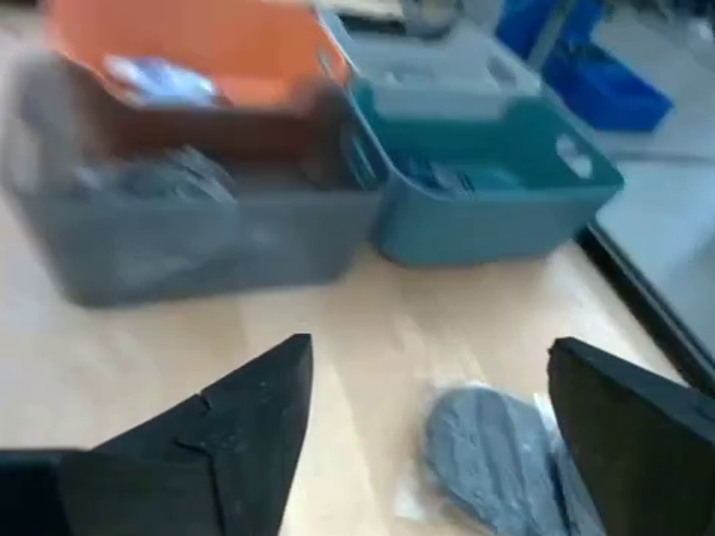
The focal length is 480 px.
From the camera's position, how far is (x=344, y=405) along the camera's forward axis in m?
0.268

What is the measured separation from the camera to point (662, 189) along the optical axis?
235.9 cm

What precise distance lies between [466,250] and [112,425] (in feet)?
0.797

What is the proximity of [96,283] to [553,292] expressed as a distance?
314mm

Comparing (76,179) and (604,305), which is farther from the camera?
(604,305)

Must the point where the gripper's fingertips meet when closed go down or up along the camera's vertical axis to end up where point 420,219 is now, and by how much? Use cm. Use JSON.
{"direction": "up", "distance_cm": 5.0}

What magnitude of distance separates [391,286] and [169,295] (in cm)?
14.3

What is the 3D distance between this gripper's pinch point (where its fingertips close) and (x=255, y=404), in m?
0.048

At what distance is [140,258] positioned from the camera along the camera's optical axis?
253mm

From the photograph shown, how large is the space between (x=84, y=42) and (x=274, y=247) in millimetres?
258

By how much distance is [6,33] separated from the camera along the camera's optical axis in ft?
1.458

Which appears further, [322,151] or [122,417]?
[322,151]

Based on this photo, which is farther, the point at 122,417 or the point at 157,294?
the point at 157,294

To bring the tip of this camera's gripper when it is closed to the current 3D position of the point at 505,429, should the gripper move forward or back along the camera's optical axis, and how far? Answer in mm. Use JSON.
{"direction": "forward", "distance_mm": 155}

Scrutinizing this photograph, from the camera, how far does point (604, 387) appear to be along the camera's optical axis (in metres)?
0.080

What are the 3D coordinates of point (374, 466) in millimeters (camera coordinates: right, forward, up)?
(9, 248, -103)

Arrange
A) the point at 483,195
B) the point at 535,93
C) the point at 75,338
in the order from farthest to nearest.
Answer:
the point at 535,93, the point at 483,195, the point at 75,338

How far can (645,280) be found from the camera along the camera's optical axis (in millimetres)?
376

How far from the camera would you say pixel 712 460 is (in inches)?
2.24

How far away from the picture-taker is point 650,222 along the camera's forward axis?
211.5 cm

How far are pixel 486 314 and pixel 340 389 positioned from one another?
0.126m

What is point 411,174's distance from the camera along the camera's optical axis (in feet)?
1.357

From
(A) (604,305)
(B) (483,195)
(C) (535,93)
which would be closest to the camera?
(B) (483,195)

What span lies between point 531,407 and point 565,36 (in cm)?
330.2

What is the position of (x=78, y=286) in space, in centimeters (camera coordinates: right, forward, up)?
(-14.7, 26.0, -1.0)

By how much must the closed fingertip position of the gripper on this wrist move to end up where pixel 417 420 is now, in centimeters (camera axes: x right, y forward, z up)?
(1.9, 16.4, -6.8)

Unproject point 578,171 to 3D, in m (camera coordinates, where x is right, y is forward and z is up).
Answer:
(0.188, 0.399, 0.082)
